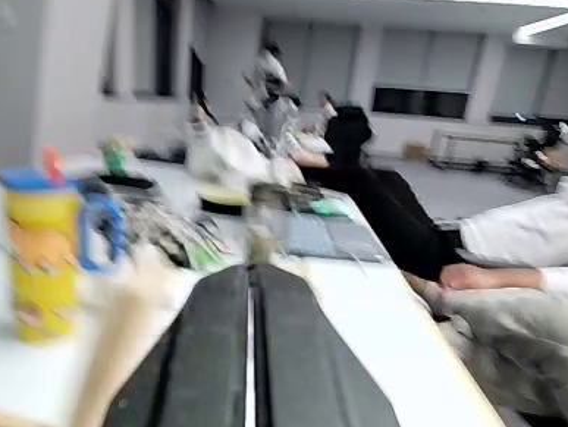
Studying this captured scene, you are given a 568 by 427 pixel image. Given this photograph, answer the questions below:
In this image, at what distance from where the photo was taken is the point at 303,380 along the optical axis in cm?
6.1

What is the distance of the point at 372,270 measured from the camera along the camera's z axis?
3.001ft

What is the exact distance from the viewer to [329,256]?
0.954 m

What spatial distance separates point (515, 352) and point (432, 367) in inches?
12.16

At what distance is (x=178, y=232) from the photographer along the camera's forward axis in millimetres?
771

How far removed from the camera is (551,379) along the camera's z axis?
747 mm

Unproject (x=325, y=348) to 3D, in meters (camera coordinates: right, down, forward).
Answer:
(0.006, 0.021, 0.068)

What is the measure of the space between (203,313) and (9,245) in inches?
19.77

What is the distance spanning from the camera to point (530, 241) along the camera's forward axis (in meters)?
1.383

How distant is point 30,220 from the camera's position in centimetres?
47.3

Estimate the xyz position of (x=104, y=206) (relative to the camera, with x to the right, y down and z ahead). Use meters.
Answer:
(-0.219, -0.009, 0.530)

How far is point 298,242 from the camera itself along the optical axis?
0.995 meters

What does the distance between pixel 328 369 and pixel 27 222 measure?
50.2cm

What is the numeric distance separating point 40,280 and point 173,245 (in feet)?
0.931

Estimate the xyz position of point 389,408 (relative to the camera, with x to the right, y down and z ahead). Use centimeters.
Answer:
(1.5, 2.8, 6.2)

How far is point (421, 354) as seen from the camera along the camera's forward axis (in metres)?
0.607
